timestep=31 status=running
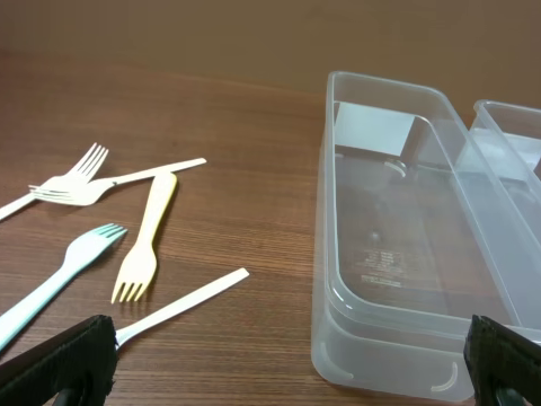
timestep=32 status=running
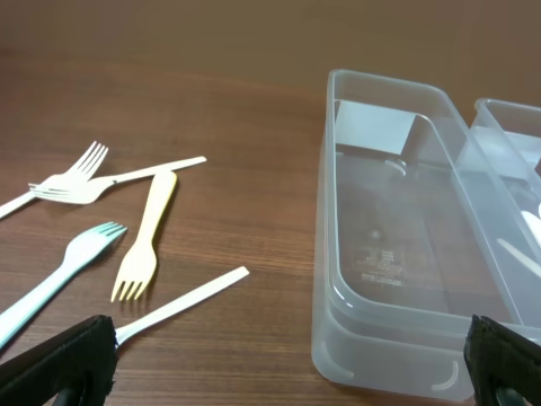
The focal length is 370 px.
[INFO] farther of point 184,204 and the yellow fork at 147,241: Point 184,204
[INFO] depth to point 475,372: 87 mm
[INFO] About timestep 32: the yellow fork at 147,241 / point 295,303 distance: 132 mm
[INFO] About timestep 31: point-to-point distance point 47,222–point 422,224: 350 mm
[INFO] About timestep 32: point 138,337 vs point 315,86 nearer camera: Point 138,337
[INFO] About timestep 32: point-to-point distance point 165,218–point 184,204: 24 mm
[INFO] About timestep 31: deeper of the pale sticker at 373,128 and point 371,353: The pale sticker at 373,128
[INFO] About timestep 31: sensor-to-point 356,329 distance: 178 mm
